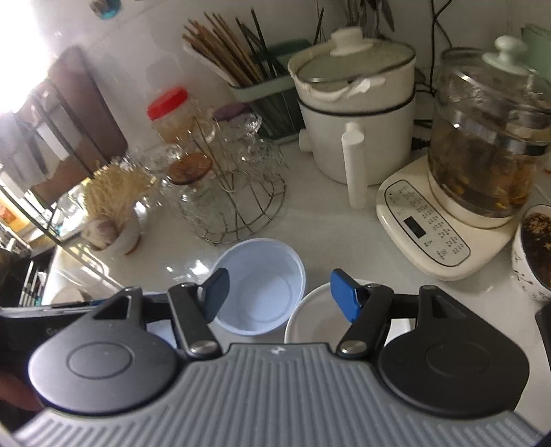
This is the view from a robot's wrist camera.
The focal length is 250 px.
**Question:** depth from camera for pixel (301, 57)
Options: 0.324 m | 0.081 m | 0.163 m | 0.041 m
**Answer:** 0.324 m

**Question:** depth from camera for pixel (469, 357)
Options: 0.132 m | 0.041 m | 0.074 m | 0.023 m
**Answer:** 0.041 m

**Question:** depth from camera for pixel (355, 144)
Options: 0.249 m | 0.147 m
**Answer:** 0.249 m

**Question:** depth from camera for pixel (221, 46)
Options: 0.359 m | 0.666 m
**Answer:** 0.359 m

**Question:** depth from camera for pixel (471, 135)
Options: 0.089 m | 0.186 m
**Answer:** 0.186 m

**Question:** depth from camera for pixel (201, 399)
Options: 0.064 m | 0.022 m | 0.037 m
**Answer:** 0.037 m

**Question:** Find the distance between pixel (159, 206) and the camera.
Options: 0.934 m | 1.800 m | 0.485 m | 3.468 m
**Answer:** 0.485 m

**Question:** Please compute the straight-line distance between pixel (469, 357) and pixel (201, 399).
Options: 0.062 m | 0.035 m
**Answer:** 0.062 m

